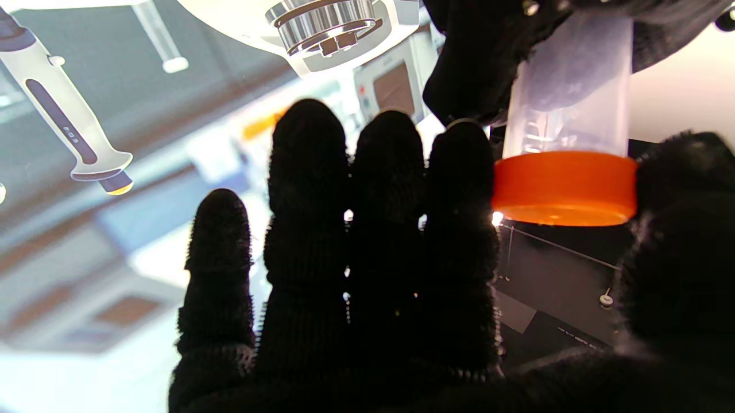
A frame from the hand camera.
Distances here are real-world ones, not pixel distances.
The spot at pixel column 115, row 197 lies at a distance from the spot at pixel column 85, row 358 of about eleven inches.
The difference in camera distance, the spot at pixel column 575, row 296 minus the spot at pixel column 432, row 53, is sixty-five inches.
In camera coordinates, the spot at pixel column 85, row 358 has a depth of twenty inches.
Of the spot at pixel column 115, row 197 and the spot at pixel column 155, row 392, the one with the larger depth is the spot at pixel column 155, row 392.
